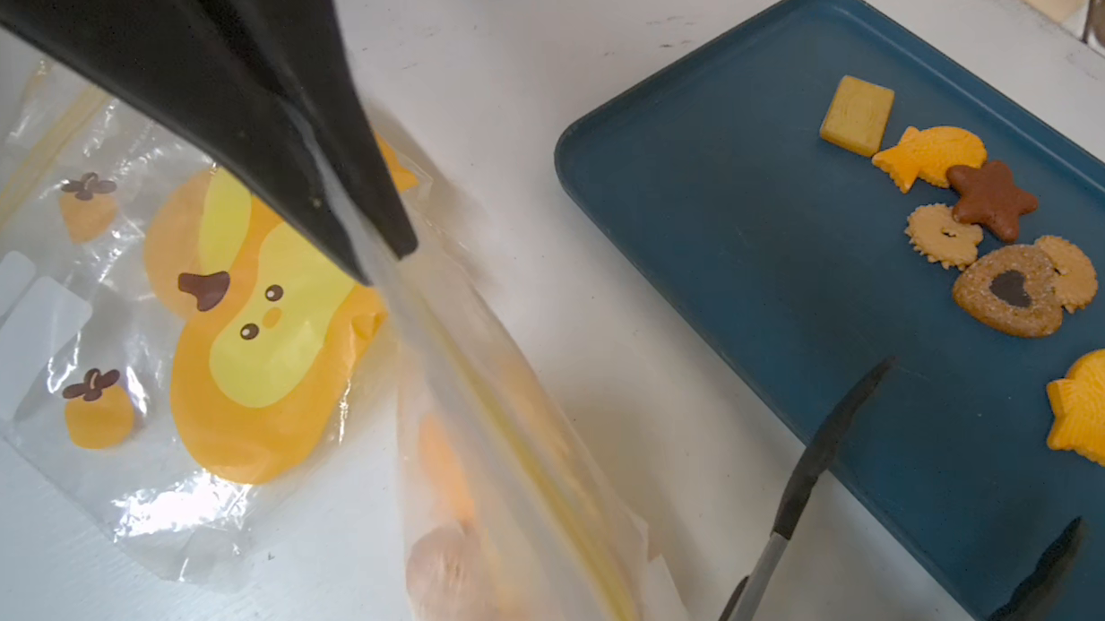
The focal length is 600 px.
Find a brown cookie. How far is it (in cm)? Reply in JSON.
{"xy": [1003, 290], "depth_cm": 32.1}
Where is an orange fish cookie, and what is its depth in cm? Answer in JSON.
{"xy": [1104, 391], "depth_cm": 29.5}
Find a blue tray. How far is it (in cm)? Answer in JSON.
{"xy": [757, 223], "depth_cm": 34.4}
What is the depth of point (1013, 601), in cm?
25.6
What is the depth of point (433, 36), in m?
0.409
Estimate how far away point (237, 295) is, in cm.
27.8
